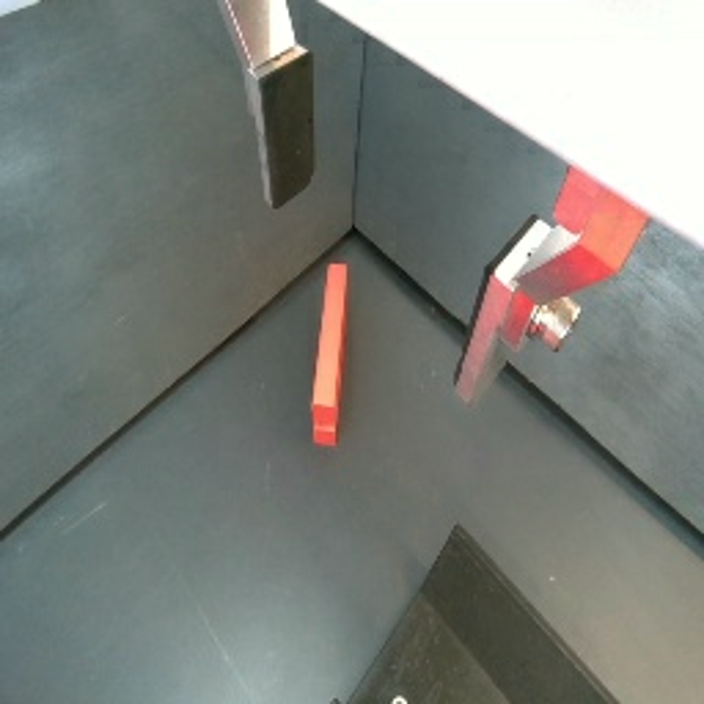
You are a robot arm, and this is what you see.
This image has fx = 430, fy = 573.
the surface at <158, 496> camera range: 30 centimeters
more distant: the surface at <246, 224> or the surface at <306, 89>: the surface at <246, 224>
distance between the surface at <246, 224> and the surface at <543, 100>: 31 centimeters
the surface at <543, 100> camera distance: 7 centimeters
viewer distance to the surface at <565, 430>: 32 centimeters
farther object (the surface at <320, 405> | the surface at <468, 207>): the surface at <468, 207>
